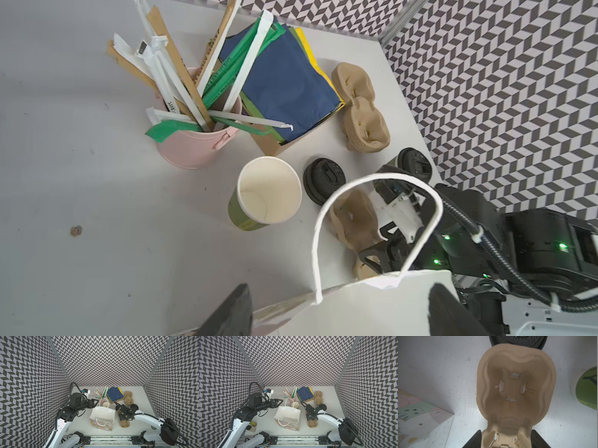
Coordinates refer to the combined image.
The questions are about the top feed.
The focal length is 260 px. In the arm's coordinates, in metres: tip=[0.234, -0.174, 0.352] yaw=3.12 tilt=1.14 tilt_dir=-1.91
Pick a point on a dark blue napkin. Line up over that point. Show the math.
Dark blue napkin: pixel (289, 92)
Where the gripper would land: (184, 314)
Offset right in the picture: about 0.076 m
Offset up in the picture: about 0.329 m
Picture right, in the arm's axes = (cos(yaw), sin(yaw)) = (cos(3.12), sin(3.12)) = (-1.000, 0.022)
Picture up, in the arm's axes = (-sin(yaw), cos(yaw)) = (-0.022, -1.000)
Move = offset right * picture right + offset up * picture up = 0.076 * (-1.000, 0.022) + 0.329 * (-0.022, -1.000) = (-0.083, -0.327) m
New position = tip + move = (0.234, -0.174) + (-0.083, -0.327) = (0.151, -0.501) m
Distance to move = sqrt((-0.083)^2 + (-0.327)^2) = 0.337 m
Lined up already (within 0.02 m)? 0.337 >= 0.02, so no
